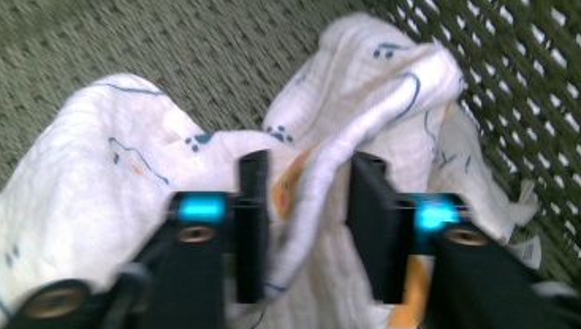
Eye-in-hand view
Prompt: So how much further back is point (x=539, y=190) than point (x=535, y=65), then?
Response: 33 mm

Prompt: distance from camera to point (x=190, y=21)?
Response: 188 mm

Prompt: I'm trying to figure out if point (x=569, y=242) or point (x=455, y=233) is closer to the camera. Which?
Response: point (x=455, y=233)

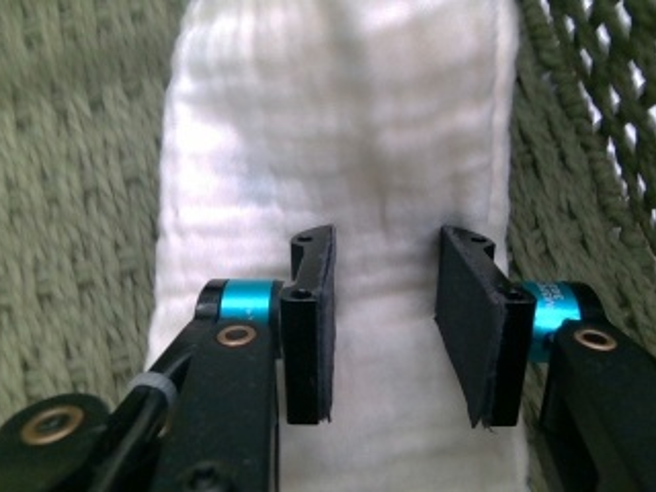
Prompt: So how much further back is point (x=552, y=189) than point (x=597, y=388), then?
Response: 57 mm

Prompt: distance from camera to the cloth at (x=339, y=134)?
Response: 110 mm

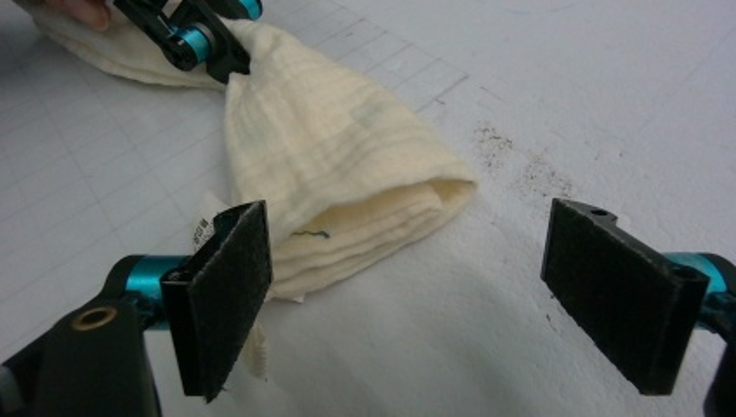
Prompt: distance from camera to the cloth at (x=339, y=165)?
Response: 107 mm

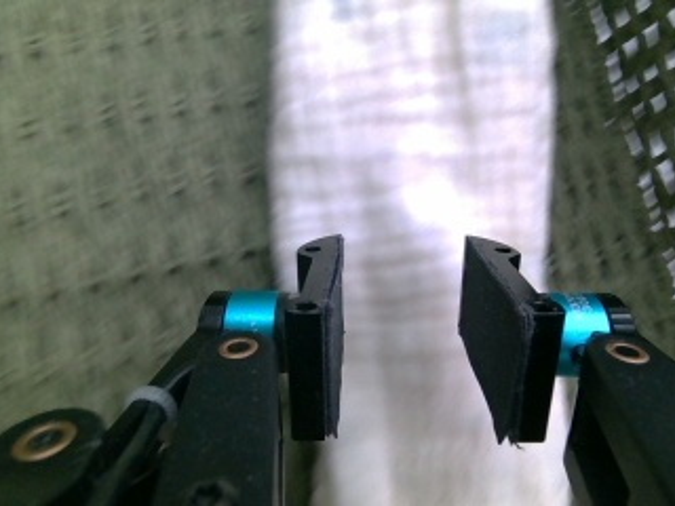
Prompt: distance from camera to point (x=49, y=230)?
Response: 129 mm

